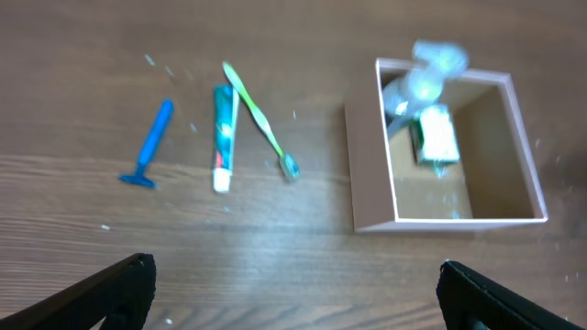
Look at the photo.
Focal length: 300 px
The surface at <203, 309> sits 0.323 m from the camera.
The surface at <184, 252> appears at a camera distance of 0.336 m.
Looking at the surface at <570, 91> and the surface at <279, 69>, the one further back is the surface at <570, 91>.
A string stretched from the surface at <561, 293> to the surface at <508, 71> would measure 0.373 m.
